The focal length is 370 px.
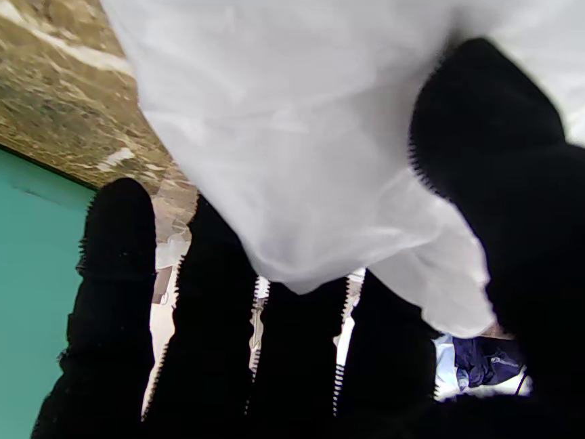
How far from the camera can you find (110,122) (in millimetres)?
131

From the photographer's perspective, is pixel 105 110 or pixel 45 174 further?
pixel 45 174

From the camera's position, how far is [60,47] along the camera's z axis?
95mm

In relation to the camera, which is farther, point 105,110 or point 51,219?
point 51,219

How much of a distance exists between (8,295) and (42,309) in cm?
1.7

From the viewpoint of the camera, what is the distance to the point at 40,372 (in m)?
0.171

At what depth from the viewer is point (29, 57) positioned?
0.100m

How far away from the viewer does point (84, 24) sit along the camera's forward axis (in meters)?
0.085

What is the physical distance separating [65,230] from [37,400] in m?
0.083

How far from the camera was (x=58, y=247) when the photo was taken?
18.3 centimetres

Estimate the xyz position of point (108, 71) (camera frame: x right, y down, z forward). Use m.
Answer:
(-0.051, -0.041, 0.102)

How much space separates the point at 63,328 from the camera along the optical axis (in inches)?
7.20

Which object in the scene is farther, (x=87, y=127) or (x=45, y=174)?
(x=45, y=174)

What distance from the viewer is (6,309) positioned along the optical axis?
161 mm

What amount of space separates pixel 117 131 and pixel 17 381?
12.6cm

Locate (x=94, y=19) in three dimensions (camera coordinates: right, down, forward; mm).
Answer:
(-45, -46, 83)

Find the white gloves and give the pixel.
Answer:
(317,119)
